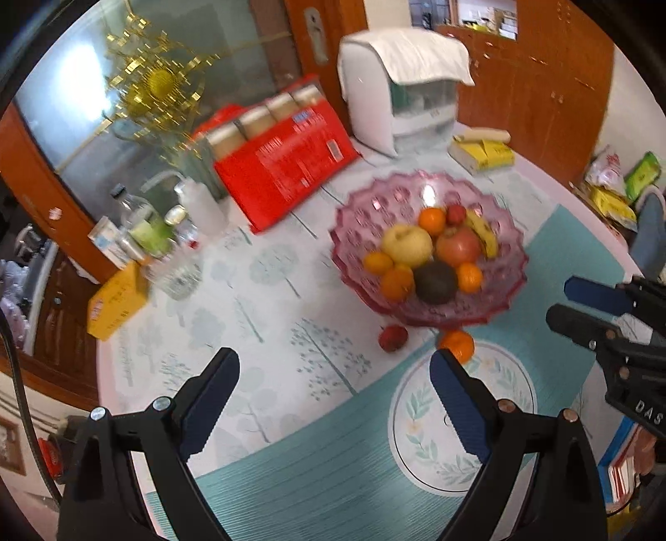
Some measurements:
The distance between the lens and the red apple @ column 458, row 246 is 0.312m.
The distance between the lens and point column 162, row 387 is 0.328m.
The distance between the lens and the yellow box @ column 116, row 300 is 0.389m.
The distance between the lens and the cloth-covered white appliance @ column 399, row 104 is 0.404m.
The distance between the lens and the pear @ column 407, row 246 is 0.319m.
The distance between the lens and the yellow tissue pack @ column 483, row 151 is 0.426m.
